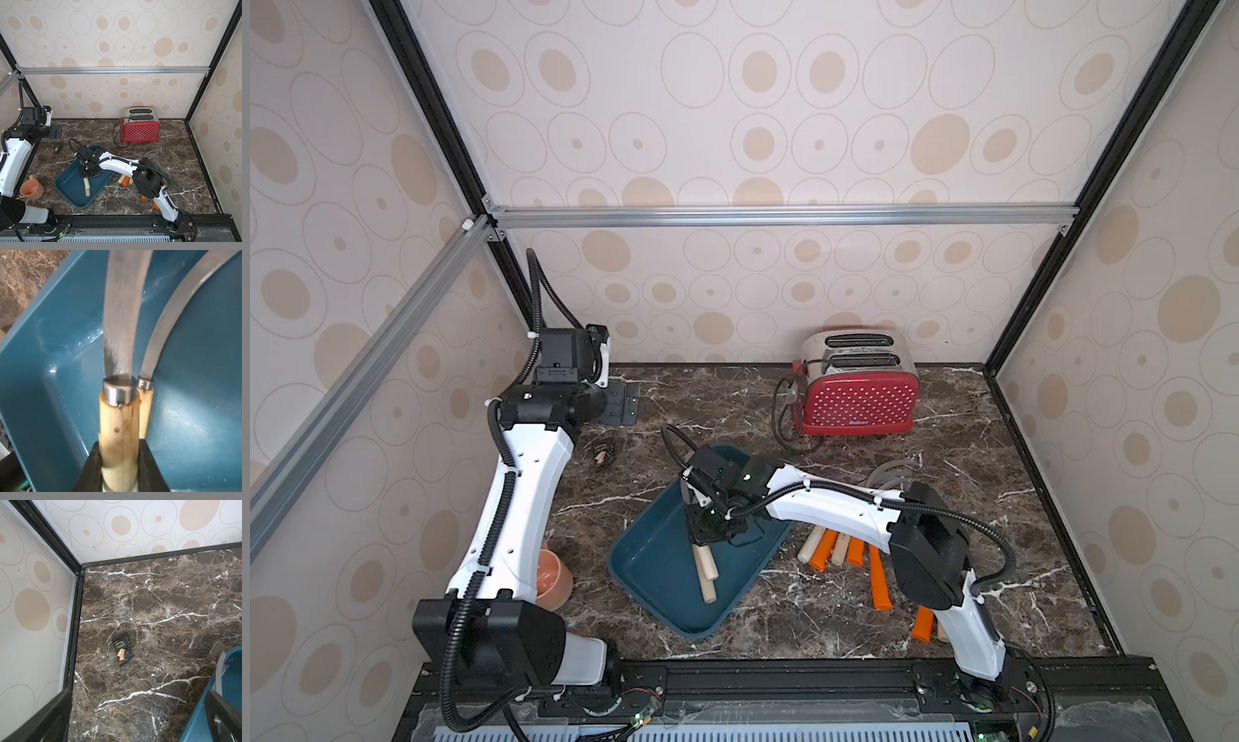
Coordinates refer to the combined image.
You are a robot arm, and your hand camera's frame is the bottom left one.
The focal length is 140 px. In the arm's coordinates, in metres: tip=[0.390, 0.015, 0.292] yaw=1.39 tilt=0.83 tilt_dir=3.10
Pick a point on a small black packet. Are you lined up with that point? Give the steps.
Small black packet: at (121, 650)
Going straight down, the gripper lands at: (154, 679)
Gap right in the picture: about -0.086 m
Gap up in the picture: about 0.071 m
Picture right, in the arm's axes = (cos(yaw), sin(yaw)) = (cos(1.39), sin(1.39)) = (0.180, 0.984)
Picture up, in the arm's axes = (-sin(yaw), cos(yaw)) = (-0.984, 0.180)
Move = gap right * picture right + gap up * picture up = -0.086 * (0.180, 0.984) + 0.071 * (-0.984, 0.180) = (-0.085, -0.072) m
Target = tip + move = (0.390, 0.015) + (-0.085, -0.072) = (0.305, -0.057) m
Distance to move = sqrt((-0.085)^2 + (-0.072)^2) = 0.111 m
Lined up (within 0.02 m)? 0.111 >= 0.02, so no
